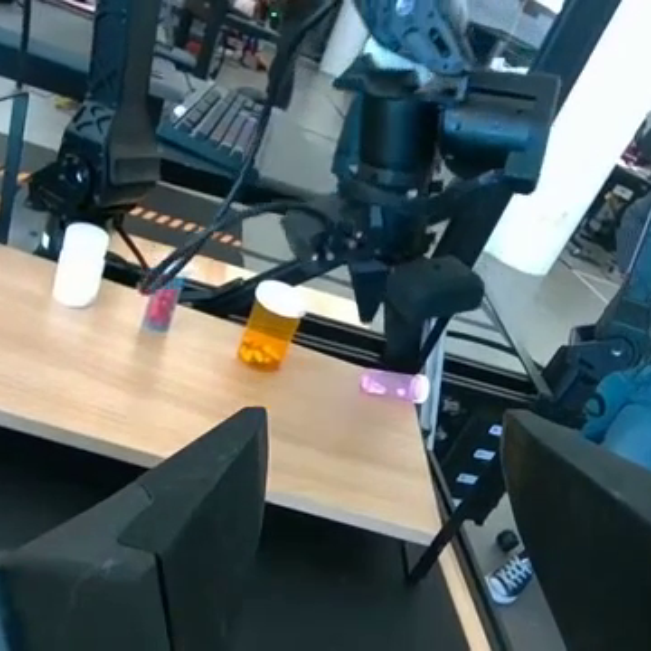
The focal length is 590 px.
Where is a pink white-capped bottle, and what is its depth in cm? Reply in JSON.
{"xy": [384, 382], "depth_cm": 53.6}
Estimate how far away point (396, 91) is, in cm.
38.5
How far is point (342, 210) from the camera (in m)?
0.43
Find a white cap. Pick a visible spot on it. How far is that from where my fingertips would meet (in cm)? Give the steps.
Where the fingertips would meet: at (388, 433), depth ≈ 11.0 cm
White cap: at (85, 237), depth ≈ 45.2 cm
Forward = object depth − fingertip depth = 45.2 − 11.0 = 34.2 cm
Right of the fingertips ≈ -20.2 cm
Down from the fingertips ≈ -9.1 cm
Total distance = √(forward² + right² + down²) = √(34.2² + (-20.2)² + (-9.1)²) = 40.7 cm
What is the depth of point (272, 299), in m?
0.48
